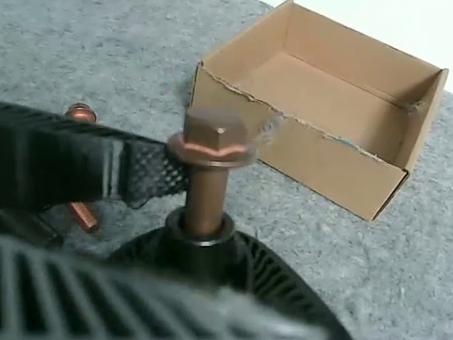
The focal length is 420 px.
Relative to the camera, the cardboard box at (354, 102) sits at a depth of 14.6 inches.
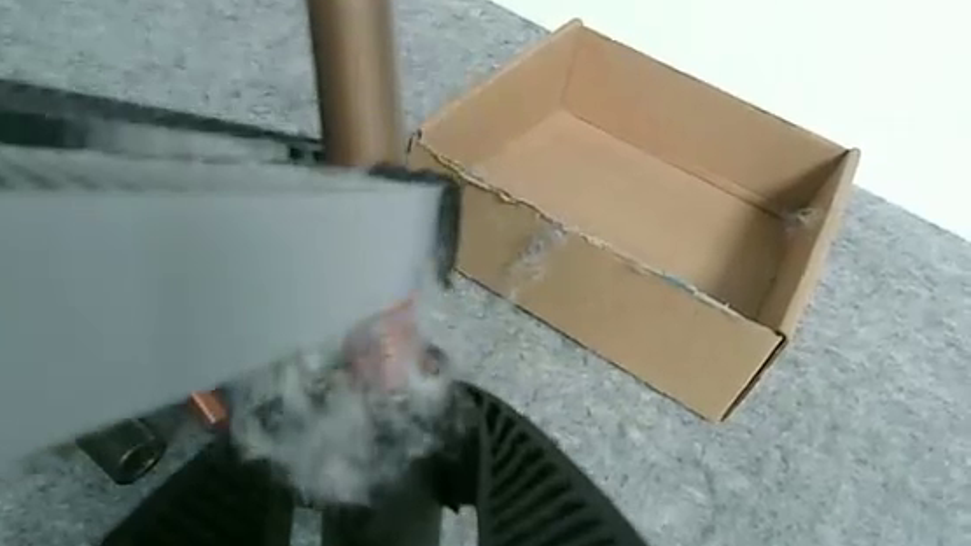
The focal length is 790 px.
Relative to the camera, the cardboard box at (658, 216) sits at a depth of 14.6 inches.
